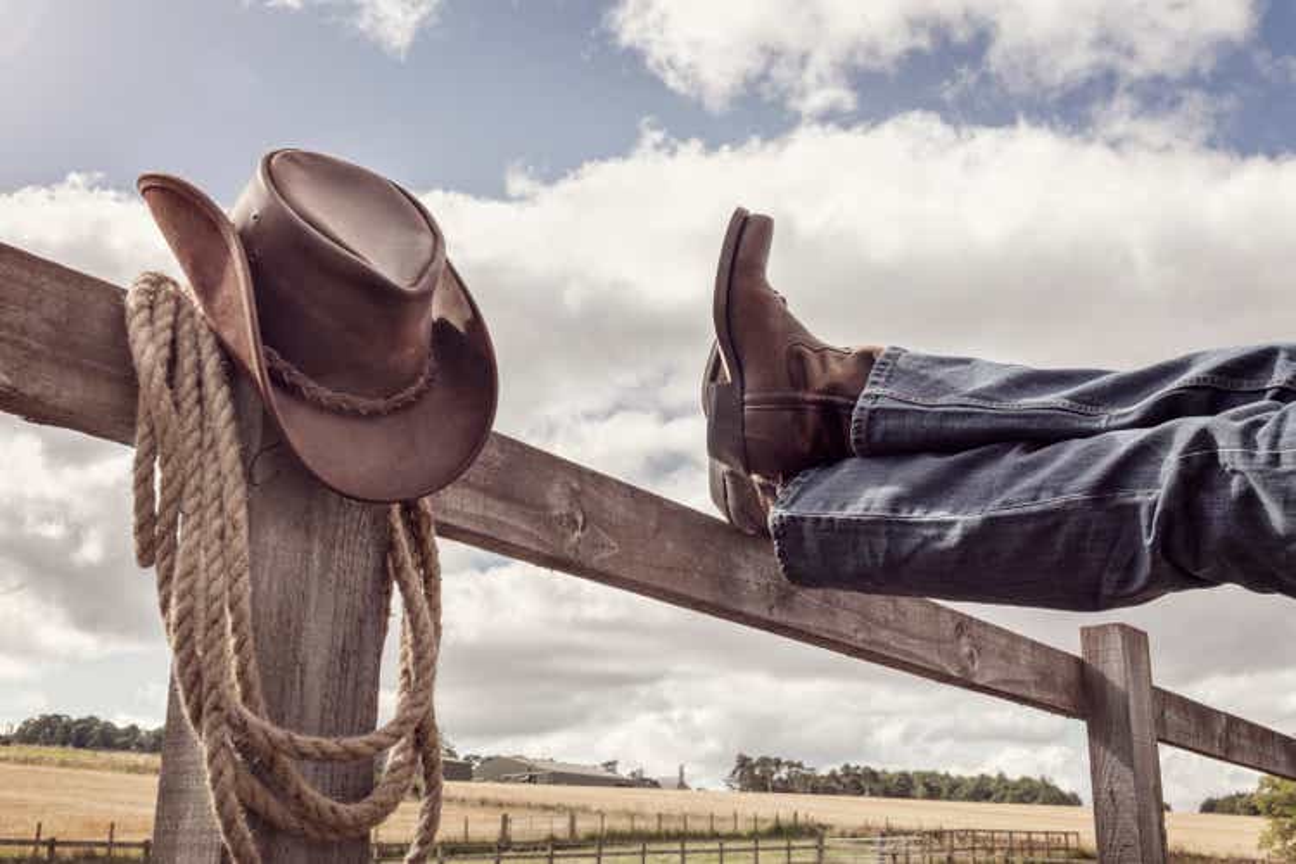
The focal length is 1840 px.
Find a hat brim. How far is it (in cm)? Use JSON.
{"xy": [311, 427], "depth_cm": 142.6}
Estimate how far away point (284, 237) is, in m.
1.412
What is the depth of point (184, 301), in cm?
142.8
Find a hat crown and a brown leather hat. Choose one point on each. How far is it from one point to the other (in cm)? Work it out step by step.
Hat crown: pixel (341, 272), depth ≈ 140.9 cm
Brown leather hat: pixel (339, 320), depth ≈ 142.3 cm
Difference across the image ≈ 3.6 cm
Depth difference = 142.3 - 140.9 = 1.4 cm
Distance = √(difference across the image² + depth difference²) = √(3.6² + 1.4²) = 3.9 cm
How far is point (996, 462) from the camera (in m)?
1.599
